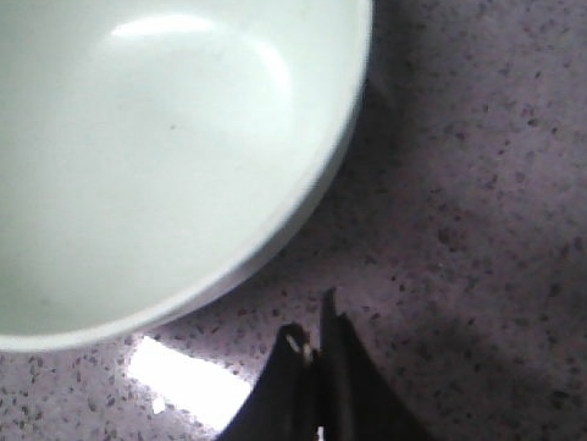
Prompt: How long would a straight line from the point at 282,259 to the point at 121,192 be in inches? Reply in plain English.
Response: 2.1 in or so.

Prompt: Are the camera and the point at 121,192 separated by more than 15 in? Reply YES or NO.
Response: NO

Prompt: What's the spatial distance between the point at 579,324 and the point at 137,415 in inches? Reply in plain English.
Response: Roughly 4.6 in in a straight line.

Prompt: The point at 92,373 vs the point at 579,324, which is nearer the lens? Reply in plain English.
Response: The point at 579,324 is closer.

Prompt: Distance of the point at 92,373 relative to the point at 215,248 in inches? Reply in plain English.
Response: Around 2.0 in.

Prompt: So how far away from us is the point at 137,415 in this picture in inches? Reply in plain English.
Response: Looks like 6.5 in.

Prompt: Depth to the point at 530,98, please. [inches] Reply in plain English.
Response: I'd estimate 6.4 in.

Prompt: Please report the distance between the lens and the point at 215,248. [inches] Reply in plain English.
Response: Roughly 6.5 in from the viewpoint.

